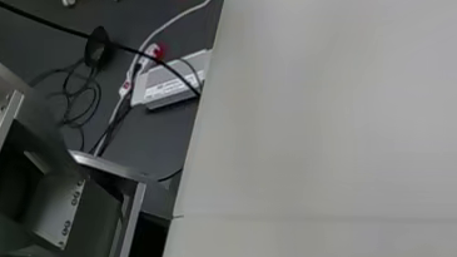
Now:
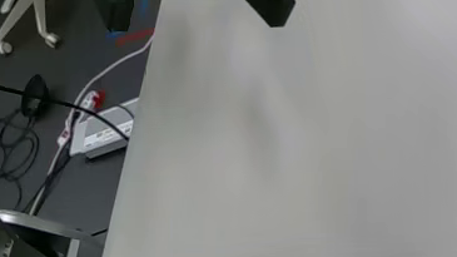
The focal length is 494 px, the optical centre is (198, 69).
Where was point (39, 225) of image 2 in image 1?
[108, 167]
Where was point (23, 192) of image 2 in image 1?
[85, 139]
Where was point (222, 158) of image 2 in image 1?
[302, 106]
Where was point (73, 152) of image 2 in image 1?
[134, 103]
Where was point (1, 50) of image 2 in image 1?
[65, 2]
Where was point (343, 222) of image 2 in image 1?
[437, 176]
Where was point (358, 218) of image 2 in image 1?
[455, 173]
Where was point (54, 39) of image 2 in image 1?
out of view
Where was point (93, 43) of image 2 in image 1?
out of view
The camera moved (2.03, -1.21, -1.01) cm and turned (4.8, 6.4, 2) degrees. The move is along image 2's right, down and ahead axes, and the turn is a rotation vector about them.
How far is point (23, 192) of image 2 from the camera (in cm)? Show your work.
Same point in image 1: (85, 139)
Lens distortion: small
With the camera's turn undone = (85, 139) rotated by (-4.8, -6.4, -2) degrees = (26, 190)
Shift in x = 26 − 23 = 3 px, too small to triangulate
Estimated depth ≈ 177.7 cm
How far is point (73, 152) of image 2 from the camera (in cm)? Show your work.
Same point in image 1: (134, 103)
Lens distortion: small
With the camera's turn undone = (134, 103) rotated by (-4.8, -6.4, -2) degrees = (78, 149)
Shift in x = 78 − 73 = 5 px, too small to triangulate
Estimated depth ≈ 168.7 cm
